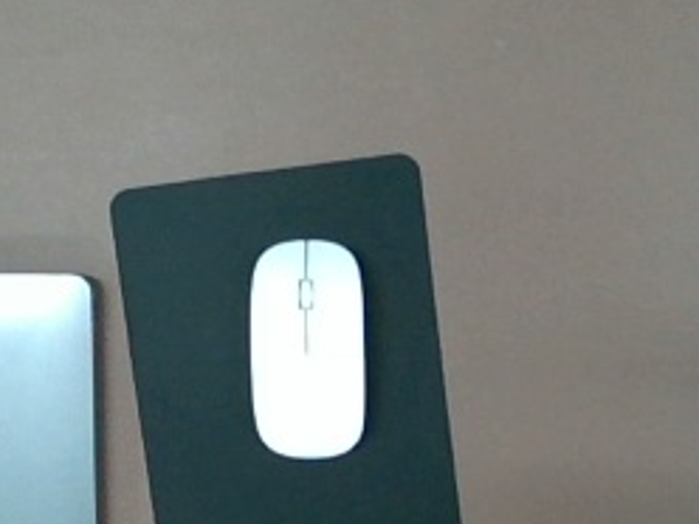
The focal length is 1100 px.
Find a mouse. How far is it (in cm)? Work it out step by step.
Pixel: (305, 314)
Edge pixels: (303, 240), (310, 457)
Apparent size = sqrt((310 - 303)^2 + (457 - 240)^2) = 217 px
Real size: about 11.2 cm
Distance = focal length * real size / apparent size = 1100 * 11.2 / 217 = 56.8 cm
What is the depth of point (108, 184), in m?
0.575
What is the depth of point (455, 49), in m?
0.563
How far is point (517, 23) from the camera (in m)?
0.561
